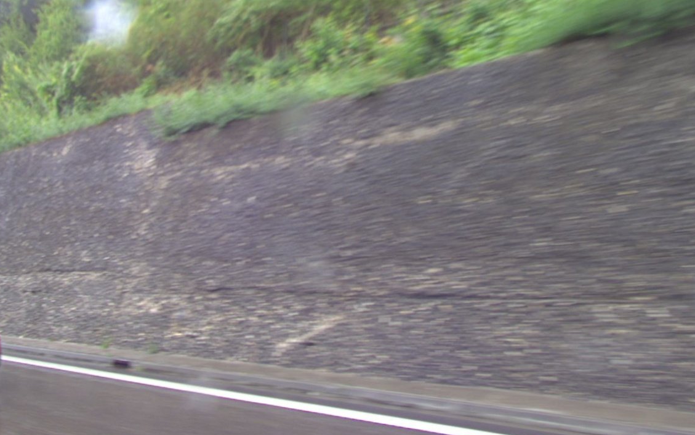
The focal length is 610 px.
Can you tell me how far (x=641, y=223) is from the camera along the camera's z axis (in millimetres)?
6938

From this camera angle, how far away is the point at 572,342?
6901mm

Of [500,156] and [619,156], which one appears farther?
[500,156]

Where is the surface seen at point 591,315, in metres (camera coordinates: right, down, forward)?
(2.51, 1.01, 6.83)

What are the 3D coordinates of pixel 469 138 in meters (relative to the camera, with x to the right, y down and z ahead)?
(1.53, -0.97, 8.37)

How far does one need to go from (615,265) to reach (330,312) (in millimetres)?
3606

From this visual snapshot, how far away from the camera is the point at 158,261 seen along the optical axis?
11216mm

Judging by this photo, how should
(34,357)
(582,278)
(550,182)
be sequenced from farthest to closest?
(34,357)
(550,182)
(582,278)

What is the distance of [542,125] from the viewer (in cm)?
800

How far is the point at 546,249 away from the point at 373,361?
249cm

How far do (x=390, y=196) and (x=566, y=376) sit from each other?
3250 mm

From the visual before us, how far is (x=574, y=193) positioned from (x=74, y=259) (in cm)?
1029

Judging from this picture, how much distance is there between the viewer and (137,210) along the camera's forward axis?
1229 centimetres

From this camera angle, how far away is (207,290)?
10.3 meters

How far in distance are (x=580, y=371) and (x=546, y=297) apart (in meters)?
0.85

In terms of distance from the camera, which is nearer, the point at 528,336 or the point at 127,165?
the point at 528,336

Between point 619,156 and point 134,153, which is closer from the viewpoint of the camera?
point 619,156

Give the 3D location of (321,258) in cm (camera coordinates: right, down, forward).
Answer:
(-40, 59, 909)

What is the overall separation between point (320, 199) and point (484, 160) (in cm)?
249

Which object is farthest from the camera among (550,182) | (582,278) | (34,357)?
(34,357)

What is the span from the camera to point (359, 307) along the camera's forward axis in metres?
8.40

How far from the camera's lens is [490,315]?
7458 mm

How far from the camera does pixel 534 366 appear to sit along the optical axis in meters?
7.03
